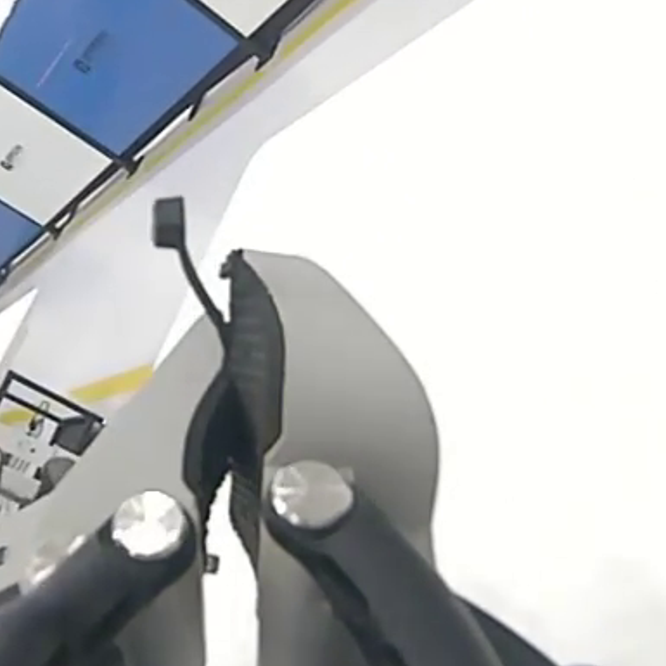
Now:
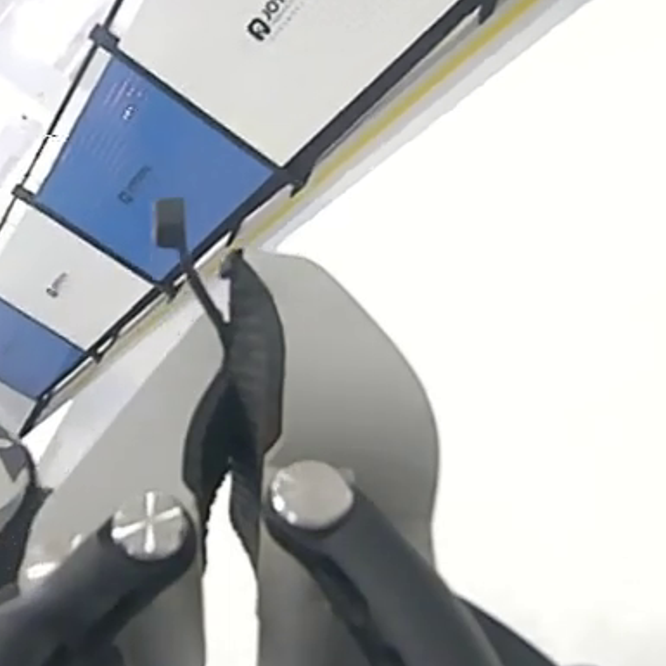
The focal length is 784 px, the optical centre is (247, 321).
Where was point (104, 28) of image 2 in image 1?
out of view
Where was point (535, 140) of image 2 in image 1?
[547, 70]
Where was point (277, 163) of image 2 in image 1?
[242, 33]
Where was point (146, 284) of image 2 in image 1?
[104, 158]
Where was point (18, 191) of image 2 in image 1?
out of view
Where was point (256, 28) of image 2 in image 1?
out of view
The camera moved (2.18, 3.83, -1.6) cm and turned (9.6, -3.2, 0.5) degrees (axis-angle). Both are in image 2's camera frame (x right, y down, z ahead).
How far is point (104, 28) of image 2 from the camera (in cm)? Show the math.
Same point in image 1: out of view, so can't triangulate
Depth by eye ≈ 303.0 cm
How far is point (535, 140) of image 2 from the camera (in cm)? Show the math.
Same point in image 1: (547, 70)
Lens distortion: small
With the camera's turn undone = (547, 70) rotated by (-9.6, 3.2, -0.5) degrees = (584, 202)
Parallax in y = 202 − 140 = 62 px
Pixels from centre = 202 − 321 = -119 px
Depth = (focal length × move down − pixels from centre × move ahead) / parallax = (784 × 3.83 − (-119) × (-1.6)) / 62 = (3002.72 − 190.4) / 62 = 2812.32 / 62 = 45.4 cm
